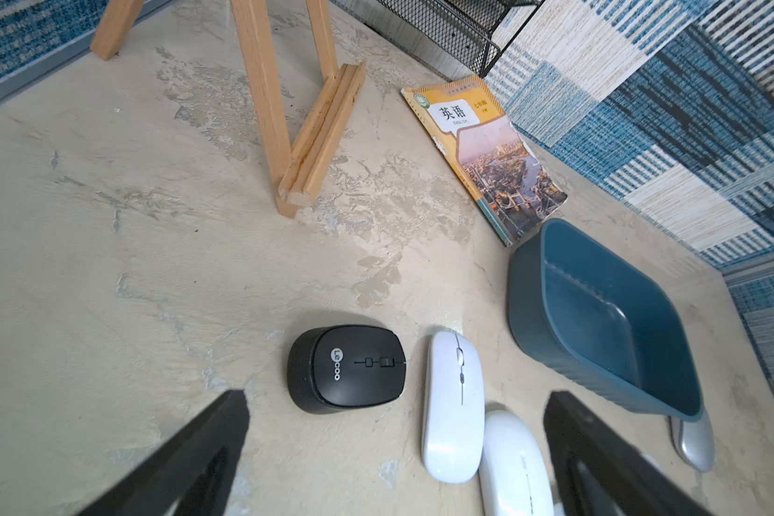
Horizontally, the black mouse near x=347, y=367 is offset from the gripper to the left.
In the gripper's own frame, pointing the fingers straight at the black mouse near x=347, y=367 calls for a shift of 39 mm to the left and 101 mm down.
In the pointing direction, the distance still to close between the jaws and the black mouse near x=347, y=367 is 99 mm.
